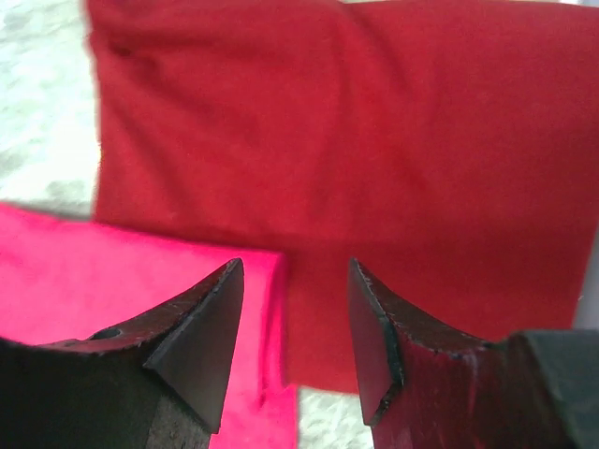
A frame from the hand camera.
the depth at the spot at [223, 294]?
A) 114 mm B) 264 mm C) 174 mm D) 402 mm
A)
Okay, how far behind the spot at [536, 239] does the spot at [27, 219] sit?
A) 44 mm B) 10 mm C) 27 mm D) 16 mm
A)
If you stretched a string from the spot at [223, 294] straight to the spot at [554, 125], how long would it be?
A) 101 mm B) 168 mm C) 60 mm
B)
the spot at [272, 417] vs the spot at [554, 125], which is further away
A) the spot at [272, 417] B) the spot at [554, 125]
A)
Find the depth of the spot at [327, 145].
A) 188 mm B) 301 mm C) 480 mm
A)
